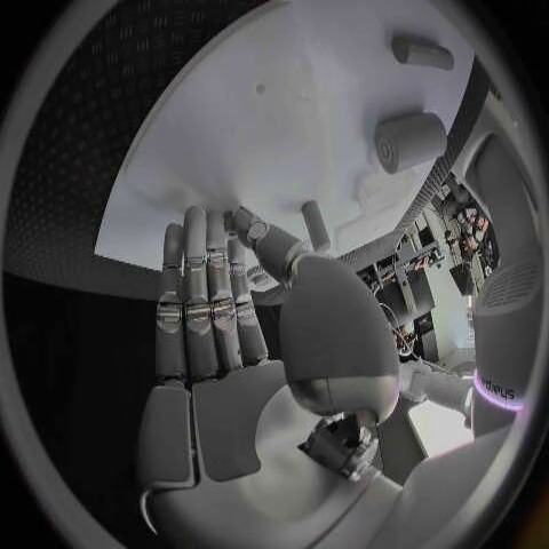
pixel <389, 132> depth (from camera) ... 7.1cm
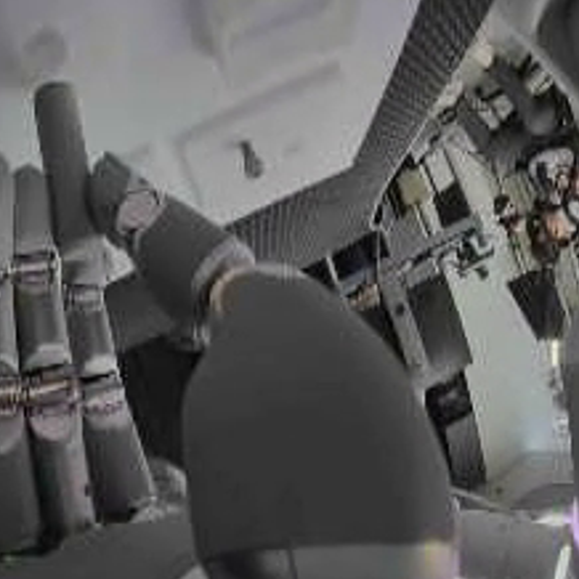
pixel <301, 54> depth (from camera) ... 18.0cm
